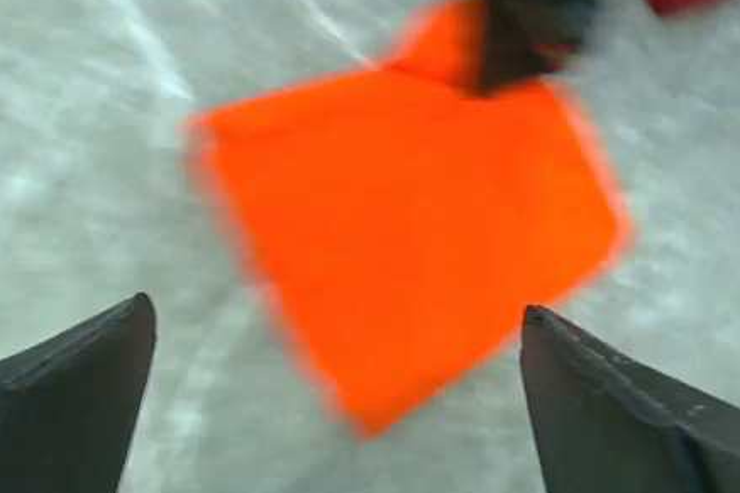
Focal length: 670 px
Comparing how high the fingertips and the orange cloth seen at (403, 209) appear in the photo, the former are lower.
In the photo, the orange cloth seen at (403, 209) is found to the right of the gripper.
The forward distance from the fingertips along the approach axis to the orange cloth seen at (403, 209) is 0.199 meters.
